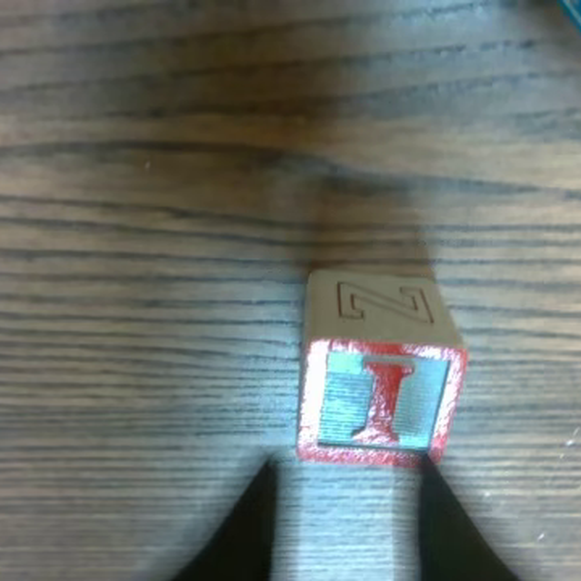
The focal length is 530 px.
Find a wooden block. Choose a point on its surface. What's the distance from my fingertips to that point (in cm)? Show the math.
Where the fingertips would meet: at (334, 477), depth ≈ 9.5 cm
Wooden block: at (386, 352), depth ≈ 9.1 cm
Forward = object depth - fingertip depth = 9.1 - 9.5 = -0.4 cm
Right of the fingertips ≈ 0.9 cm
Down from the fingertips ≈ -2.3 cm
Total distance = √(forward² + right² + down²) = √((-0.4)² + 0.9² + (-2.3)²) = 2.5 cm
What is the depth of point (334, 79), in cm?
10.3
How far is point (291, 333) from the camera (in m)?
0.13
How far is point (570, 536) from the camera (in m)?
0.16
